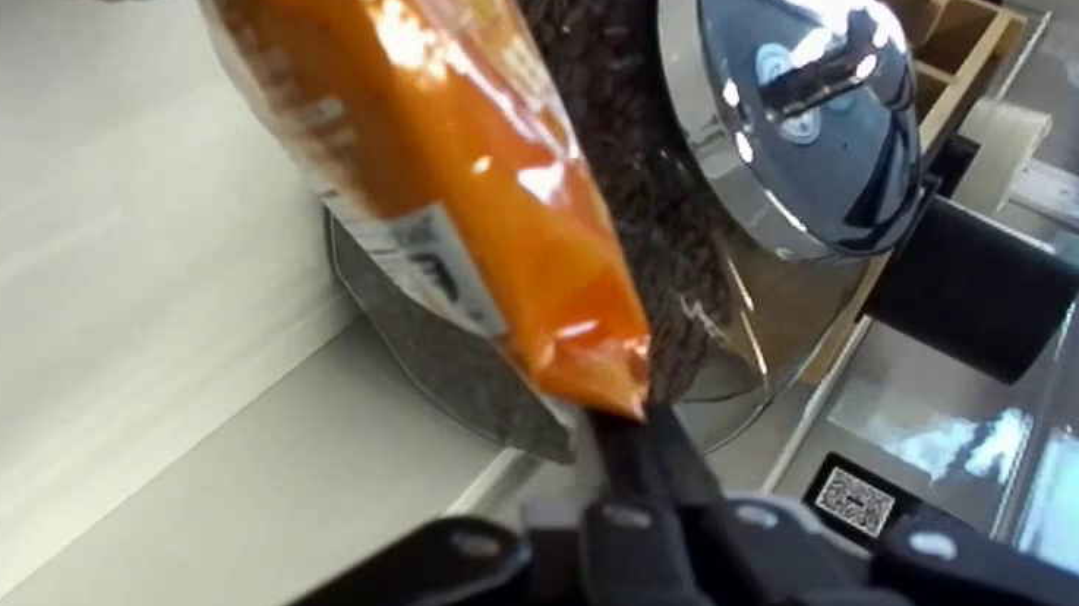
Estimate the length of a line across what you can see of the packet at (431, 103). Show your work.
Real size ≈ 3.5 cm
Edge pixels: (306, 166), (536, 51)
Size in pixels = √((536 − 306)² + (166 − 51)²) = 257 px
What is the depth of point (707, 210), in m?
0.35
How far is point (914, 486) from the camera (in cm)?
54.5
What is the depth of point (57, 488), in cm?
38.7
